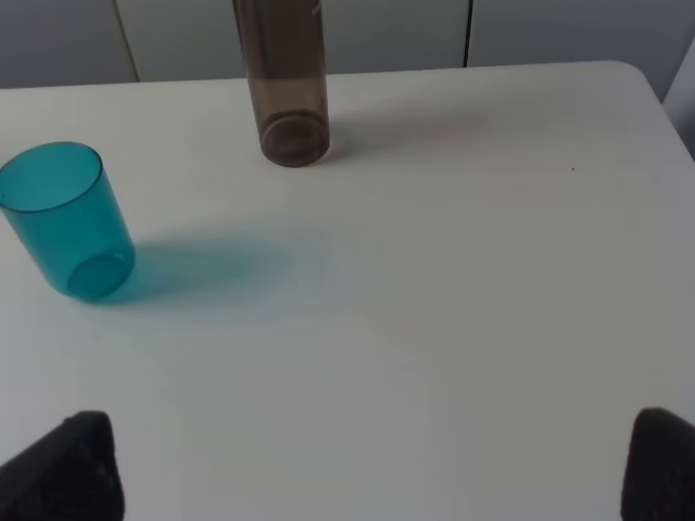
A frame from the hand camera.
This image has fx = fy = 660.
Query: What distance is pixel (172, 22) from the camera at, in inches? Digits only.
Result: 30.3
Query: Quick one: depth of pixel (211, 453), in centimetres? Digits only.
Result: 40.1
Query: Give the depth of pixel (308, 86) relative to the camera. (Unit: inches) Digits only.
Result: 20.5
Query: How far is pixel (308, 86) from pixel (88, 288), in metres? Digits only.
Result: 0.224
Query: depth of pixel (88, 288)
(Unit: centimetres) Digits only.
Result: 46.9
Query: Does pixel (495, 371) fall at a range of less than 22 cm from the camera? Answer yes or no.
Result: No.
